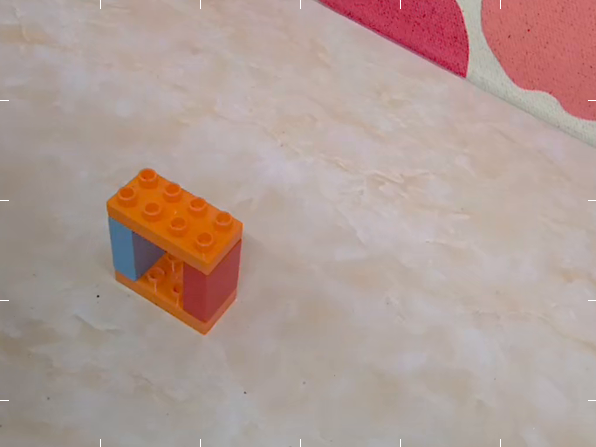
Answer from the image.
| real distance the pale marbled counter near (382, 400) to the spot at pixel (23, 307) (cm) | 20.4 |
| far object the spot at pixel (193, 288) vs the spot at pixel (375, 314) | spot at pixel (375, 314) |
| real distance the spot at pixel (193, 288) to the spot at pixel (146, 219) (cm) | 4.1 |
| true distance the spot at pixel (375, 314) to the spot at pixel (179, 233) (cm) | 13.5 |
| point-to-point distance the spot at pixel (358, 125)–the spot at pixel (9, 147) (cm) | 26.4 |
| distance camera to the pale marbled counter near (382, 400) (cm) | 32.1 |
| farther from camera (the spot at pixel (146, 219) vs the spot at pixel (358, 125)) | spot at pixel (358, 125) |
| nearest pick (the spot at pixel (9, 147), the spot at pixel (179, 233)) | spot at pixel (179, 233) |
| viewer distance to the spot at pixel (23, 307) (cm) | 32.6 |
